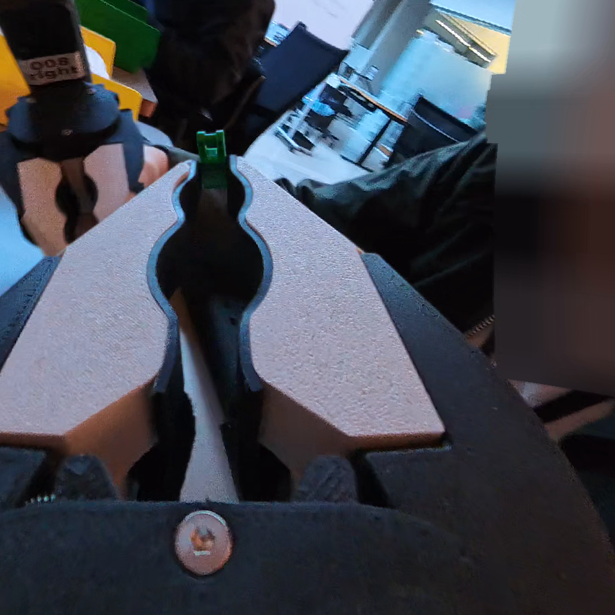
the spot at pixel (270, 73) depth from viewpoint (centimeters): 139.6
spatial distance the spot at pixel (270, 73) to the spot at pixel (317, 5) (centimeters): 292.7
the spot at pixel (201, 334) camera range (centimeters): 42.4
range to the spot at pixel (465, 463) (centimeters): 7.1
